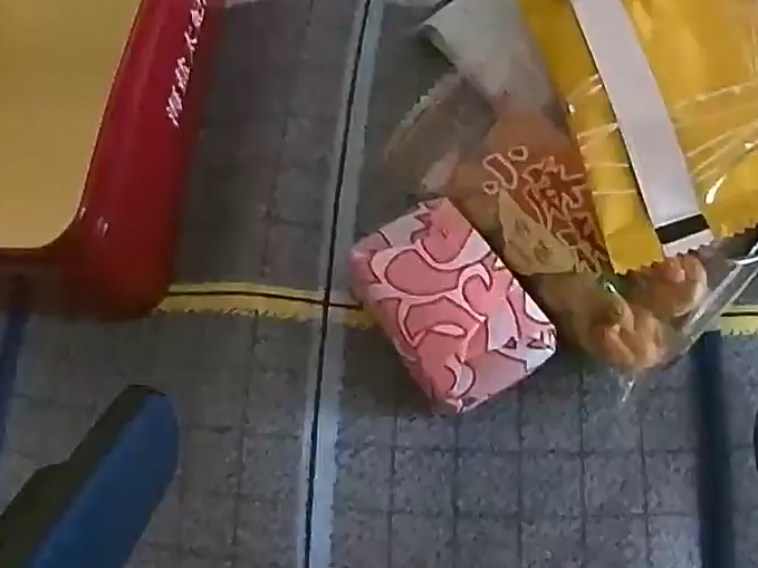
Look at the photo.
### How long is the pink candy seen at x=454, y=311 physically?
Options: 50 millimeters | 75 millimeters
50 millimeters

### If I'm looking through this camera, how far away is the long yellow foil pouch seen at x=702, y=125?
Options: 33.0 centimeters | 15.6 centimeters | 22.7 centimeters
15.6 centimeters

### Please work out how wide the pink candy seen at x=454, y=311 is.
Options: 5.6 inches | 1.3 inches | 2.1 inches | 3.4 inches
1.3 inches

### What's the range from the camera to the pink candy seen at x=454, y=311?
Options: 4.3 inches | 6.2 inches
6.2 inches

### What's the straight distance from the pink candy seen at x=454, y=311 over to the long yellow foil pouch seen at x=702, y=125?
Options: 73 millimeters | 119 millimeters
73 millimeters

